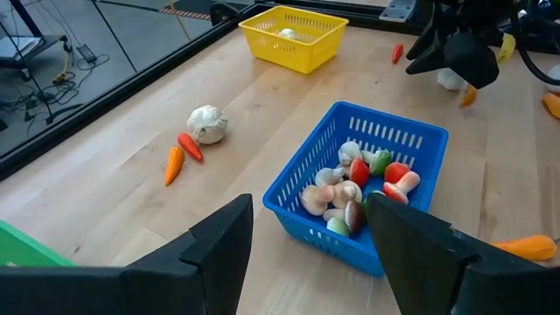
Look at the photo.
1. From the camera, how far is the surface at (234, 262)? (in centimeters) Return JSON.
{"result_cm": 8.2}
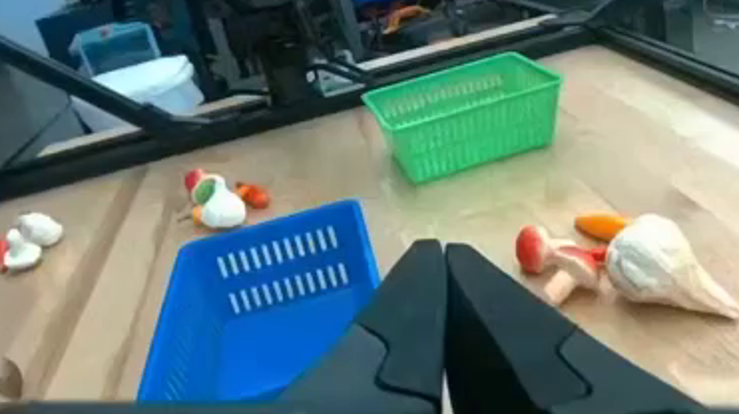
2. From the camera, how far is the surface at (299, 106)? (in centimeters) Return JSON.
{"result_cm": 73.6}
